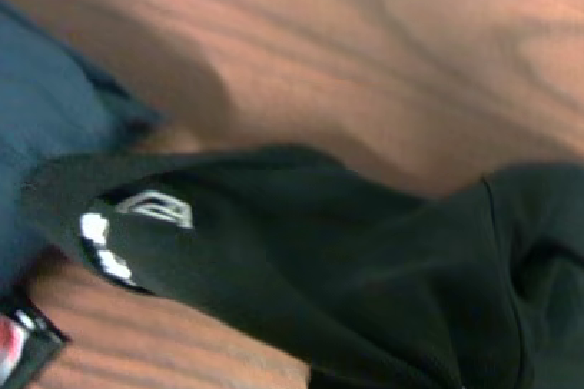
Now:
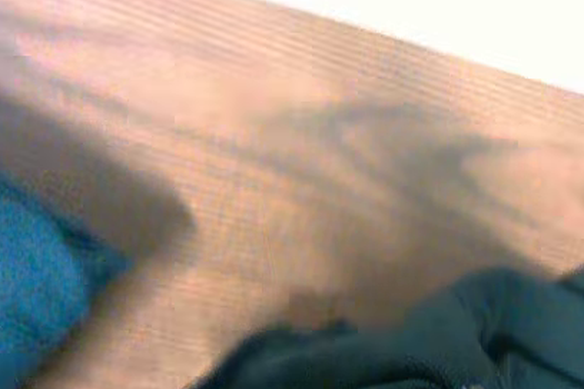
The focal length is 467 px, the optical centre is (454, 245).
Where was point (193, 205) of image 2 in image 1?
[227, 71]
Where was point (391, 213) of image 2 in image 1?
[438, 96]
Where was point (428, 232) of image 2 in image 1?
[477, 119]
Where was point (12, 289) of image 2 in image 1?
[32, 119]
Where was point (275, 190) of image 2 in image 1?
[314, 63]
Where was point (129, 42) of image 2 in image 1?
out of view
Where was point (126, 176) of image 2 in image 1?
[156, 38]
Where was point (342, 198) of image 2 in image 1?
[386, 75]
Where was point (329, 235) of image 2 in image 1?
[371, 114]
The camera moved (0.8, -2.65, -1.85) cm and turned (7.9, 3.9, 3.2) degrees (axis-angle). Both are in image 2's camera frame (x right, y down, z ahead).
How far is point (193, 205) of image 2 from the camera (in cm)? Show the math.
In image 1: (227, 71)
Lens distortion: small
With the camera's turn undone = (227, 71) rotated by (-7.9, -3.9, -3.2) degrees = (189, 150)
Parallax in y = 150 - 205 = -55 px
Pixels from centre = 150 - 245 = -95 px
Depth = (focal length * move down - pixels from centre * move ahead) / parallax = (467 * (-2.65) - (-95) * (-1.85)) / (-55) = (-1237.55 - 175.75) / (-55) = -1413.3 / (-55) = 25.7 cm
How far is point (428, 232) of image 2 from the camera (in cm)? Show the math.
In image 1: (477, 119)
Lens distortion: small
With the camera's turn undone = (477, 119) rotated by (-7.9, -3.9, -3.2) degrees = (440, 186)
Parallax in y = 186 - 232 = -46 px
Pixels from centre = 186 - 245 = -59 px
Depth = (focal length * move down - pixels from centre * move ahead) / parallax = (467 * (-2.65) - (-59) * (-1.85)) / (-46) = (-1237.55 - 109.15) / (-46) = -1346.7 / (-46) = 29.3 cm
